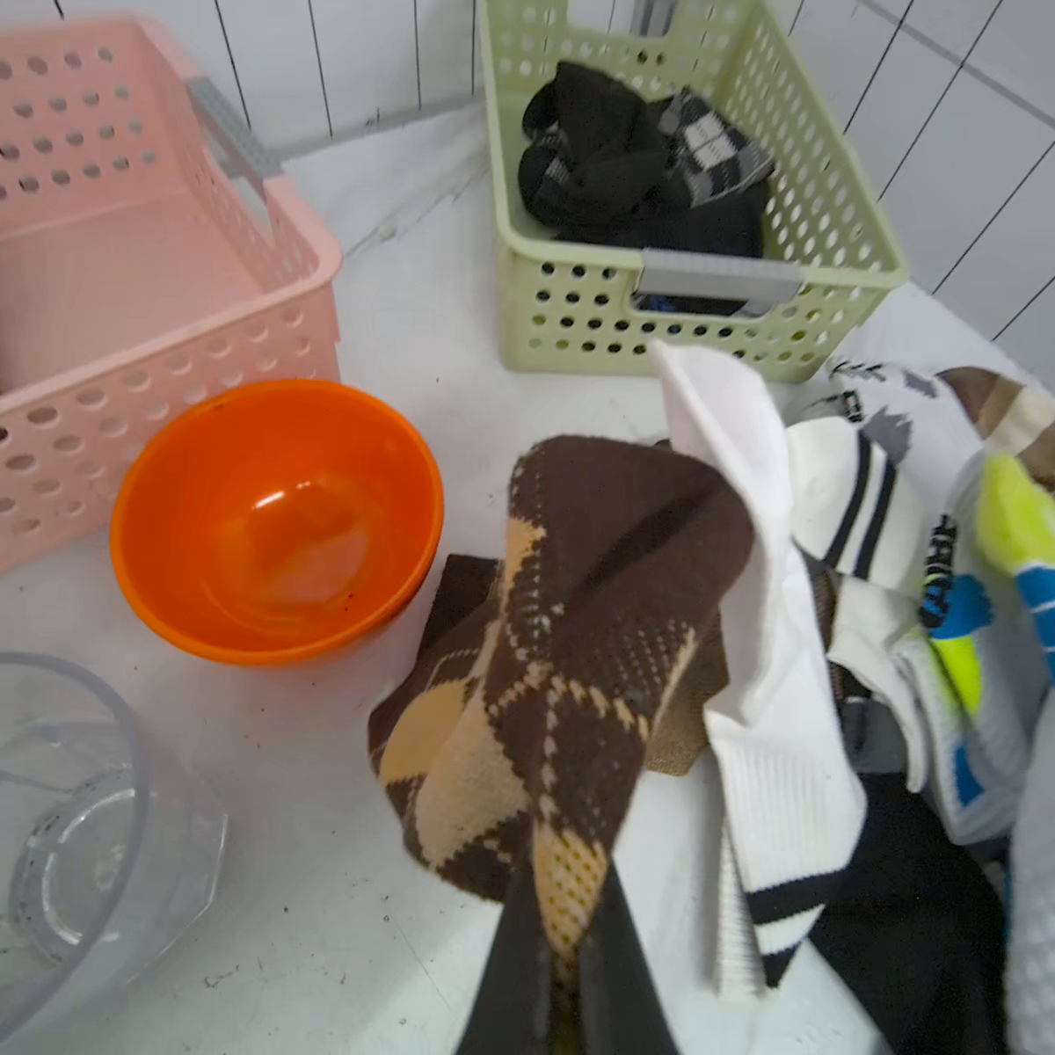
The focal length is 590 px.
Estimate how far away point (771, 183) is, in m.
0.41
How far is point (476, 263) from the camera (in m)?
0.36
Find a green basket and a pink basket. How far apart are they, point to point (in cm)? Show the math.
Green basket: at (576, 327), depth ≈ 30.5 cm
Pink basket: at (154, 287), depth ≈ 30.8 cm
Gap in the image plane ≈ 22.1 cm
Depth gap = 30.8 - 30.5 = 0.3 cm
Straight-line distance = √(gap in the image plane² + depth gap²) = √(22.1² + 0.3²) = 22.1 cm
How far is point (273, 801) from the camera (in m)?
0.21
